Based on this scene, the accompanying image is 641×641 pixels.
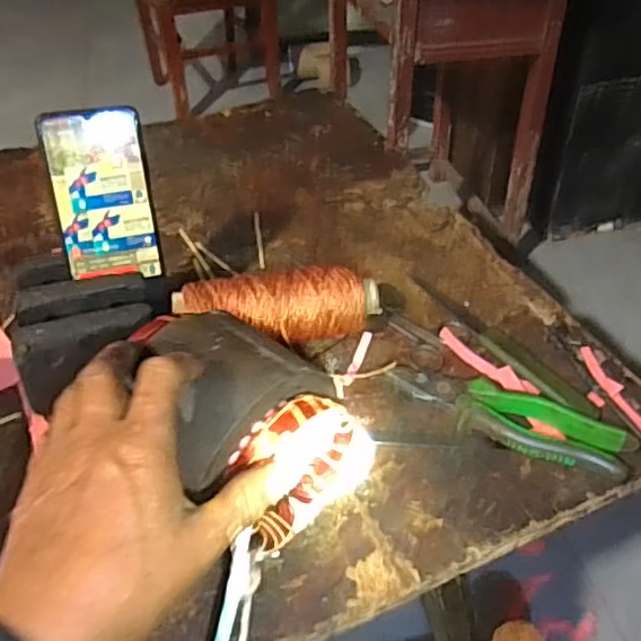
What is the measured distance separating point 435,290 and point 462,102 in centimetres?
126.1

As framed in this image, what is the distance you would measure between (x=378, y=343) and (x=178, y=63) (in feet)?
5.681

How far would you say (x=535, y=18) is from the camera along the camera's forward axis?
4.036ft

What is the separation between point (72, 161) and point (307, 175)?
334mm

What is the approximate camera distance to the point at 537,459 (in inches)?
19.70

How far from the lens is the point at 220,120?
909mm

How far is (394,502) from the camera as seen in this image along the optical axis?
48.3cm

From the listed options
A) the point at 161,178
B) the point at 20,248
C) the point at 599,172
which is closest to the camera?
the point at 20,248

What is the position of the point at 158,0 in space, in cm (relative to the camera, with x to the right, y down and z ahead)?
(-51.1, -100.9, 204.9)

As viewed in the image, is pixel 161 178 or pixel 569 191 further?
pixel 569 191

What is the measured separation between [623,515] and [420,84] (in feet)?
4.800

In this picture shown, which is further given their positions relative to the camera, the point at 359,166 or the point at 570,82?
the point at 570,82

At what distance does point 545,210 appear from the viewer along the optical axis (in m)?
1.662

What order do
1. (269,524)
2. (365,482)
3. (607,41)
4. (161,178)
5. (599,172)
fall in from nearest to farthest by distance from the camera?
(269,524) < (365,482) < (161,178) < (607,41) < (599,172)

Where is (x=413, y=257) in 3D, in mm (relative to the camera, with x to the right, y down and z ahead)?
(98, -66, 692)

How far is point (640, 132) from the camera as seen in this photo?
5.183 feet

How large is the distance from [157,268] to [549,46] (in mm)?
1030

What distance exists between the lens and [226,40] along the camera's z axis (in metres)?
2.477

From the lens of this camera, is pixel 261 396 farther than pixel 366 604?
No

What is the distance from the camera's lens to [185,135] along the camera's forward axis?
0.886 m

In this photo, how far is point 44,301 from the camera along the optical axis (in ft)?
1.741

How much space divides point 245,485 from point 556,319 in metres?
0.384

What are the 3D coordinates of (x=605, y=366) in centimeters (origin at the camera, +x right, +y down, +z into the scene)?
(25.1, 4.0, 57.6)
